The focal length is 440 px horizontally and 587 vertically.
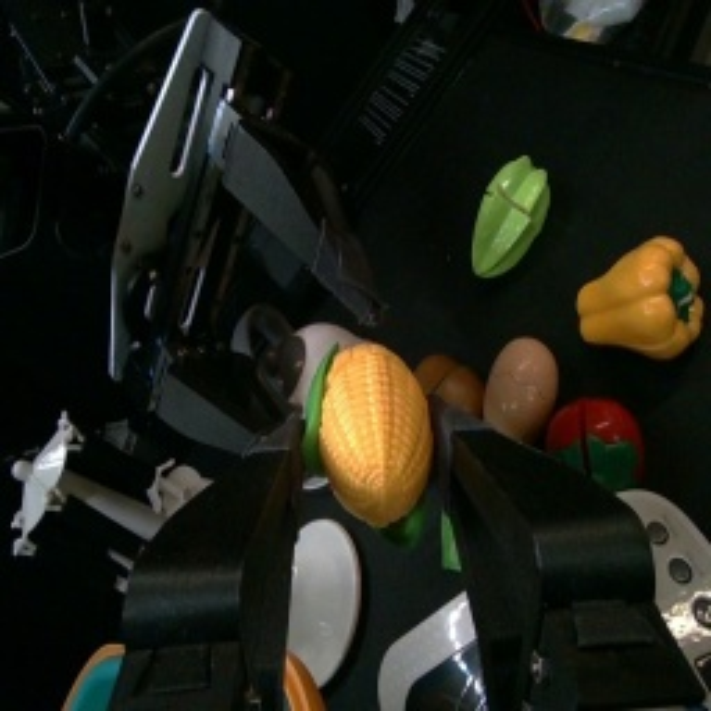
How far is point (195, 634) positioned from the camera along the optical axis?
69 mm

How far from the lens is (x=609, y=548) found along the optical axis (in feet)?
0.24

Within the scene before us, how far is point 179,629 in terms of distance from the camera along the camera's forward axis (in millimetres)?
69

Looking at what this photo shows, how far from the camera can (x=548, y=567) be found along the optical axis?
0.235 ft

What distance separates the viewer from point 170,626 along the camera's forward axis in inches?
2.71
